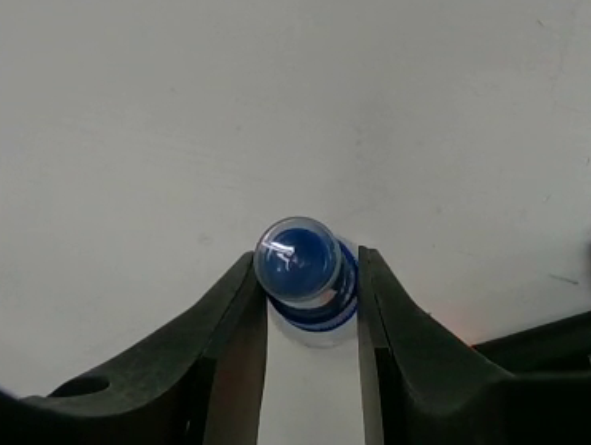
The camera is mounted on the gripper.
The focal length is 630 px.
(1) depth of pixel (242, 163)
Solution: The distance from the camera to pixel (242, 163) is 11.1 inches.
(2) Tell me how far it is between pixel (542, 112) and pixel (408, 0).
Solution: A string stretched from pixel (542, 112) to pixel (408, 0) would measure 3.0 inches.
(3) is pixel (408, 0) nearer to camera compared to pixel (42, 361)
(Y/N)
Solution: Y
(4) depth of pixel (129, 313)
Solution: From the lens, pixel (129, 313) is about 11.6 inches away.
(5) Not the pixel distance, the real one: how far is pixel (242, 163) from pixel (42, 361)?
Solution: From pixel (242, 163) to pixel (42, 361) it is 5.4 inches.
(6) Can you tell me which is farther away, pixel (542, 112) or pixel (58, 88)?
Solution: Given pixel (542, 112) and pixel (58, 88), the farther one from the lens is pixel (58, 88).
